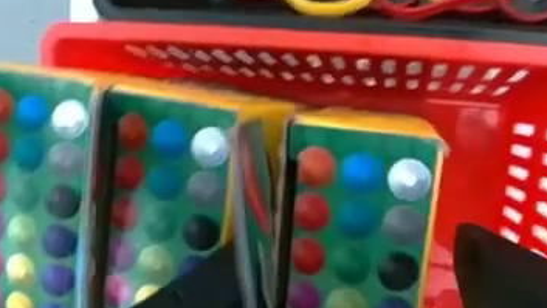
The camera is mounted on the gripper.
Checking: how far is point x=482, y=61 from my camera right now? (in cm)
I'd say 11.8 centimeters.
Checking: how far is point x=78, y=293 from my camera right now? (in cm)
I'd say 10.1 centimeters.
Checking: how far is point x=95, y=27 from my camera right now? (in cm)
I'd say 14.3 centimeters.
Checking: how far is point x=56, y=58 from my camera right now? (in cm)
I'd say 14.8 centimeters.
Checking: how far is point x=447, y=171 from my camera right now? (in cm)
I'd say 17.6 centimeters.
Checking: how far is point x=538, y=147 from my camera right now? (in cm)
I'd say 14.1 centimeters.
